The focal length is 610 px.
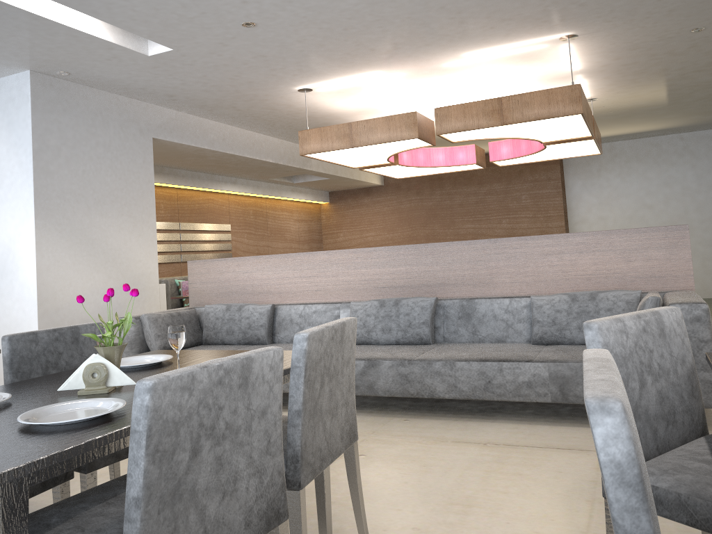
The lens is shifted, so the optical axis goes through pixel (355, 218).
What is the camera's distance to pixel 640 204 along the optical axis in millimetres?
9544

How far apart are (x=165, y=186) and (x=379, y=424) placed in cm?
516

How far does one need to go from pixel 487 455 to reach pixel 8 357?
2.01m

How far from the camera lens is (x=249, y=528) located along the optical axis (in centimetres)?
123

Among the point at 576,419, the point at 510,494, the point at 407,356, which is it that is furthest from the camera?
the point at 407,356

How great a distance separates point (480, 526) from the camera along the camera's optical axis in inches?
82.6

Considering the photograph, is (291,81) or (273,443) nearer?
(273,443)

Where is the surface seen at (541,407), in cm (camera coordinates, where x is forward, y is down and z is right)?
(358, 110, 108)

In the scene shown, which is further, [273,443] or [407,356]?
[407,356]

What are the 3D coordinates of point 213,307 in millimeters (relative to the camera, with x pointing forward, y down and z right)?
(4807, 696, -1117)

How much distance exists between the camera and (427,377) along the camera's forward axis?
3.44 m

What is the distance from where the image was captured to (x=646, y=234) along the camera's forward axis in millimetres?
3738

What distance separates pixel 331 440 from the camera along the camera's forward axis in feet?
5.54

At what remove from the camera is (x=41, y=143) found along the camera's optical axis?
4643mm

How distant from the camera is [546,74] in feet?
18.5

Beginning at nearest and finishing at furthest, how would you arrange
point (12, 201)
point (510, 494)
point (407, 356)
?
point (510, 494) < point (407, 356) < point (12, 201)

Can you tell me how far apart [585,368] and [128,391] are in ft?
3.83

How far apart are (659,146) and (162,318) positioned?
8.06 m

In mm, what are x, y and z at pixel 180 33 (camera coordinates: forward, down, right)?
(4088, -1230, -1168)

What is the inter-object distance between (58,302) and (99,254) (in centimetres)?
54

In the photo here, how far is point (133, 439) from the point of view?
102cm

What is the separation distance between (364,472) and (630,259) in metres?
2.15

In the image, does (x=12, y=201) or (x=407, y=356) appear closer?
(x=407, y=356)
